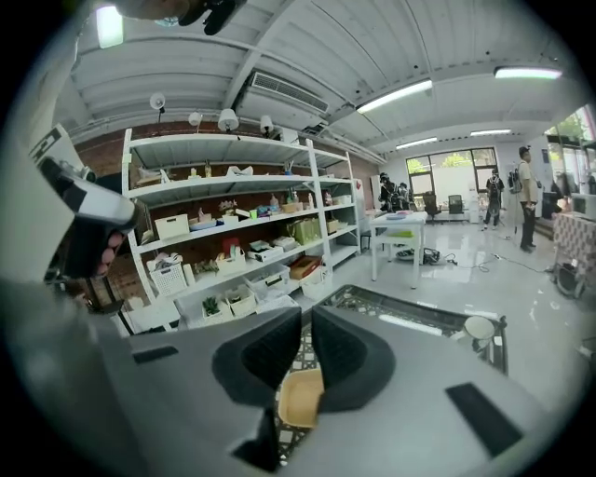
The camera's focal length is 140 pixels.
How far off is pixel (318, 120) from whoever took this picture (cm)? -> Roughly 203 cm.
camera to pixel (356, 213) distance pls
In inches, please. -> 102 in or so.
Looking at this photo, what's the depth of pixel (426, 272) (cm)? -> Approximately 153 cm.
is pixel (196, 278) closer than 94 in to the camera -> Yes.
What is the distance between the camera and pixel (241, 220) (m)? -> Maybe 1.29 m.
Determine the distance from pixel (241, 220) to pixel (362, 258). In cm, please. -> About 217 cm.
